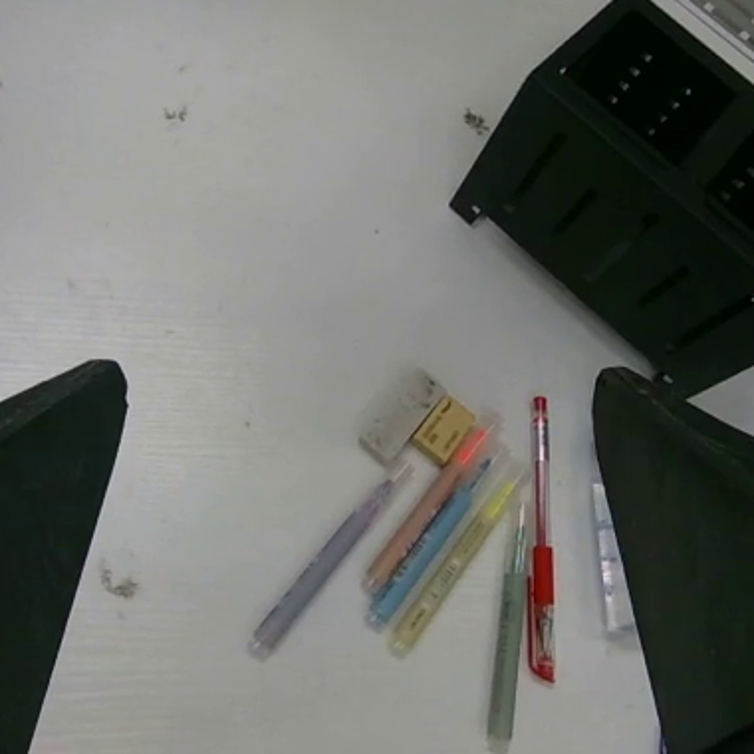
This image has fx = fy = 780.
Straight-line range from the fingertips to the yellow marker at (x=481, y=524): 28 centimeters.
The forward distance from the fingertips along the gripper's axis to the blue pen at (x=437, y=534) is 7 centimeters.
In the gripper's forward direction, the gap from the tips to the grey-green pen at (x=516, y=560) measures 7 centimeters.
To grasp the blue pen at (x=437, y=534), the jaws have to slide right.
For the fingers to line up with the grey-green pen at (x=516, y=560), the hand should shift 8 centimeters to the right.
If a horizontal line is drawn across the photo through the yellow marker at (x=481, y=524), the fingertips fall above it.
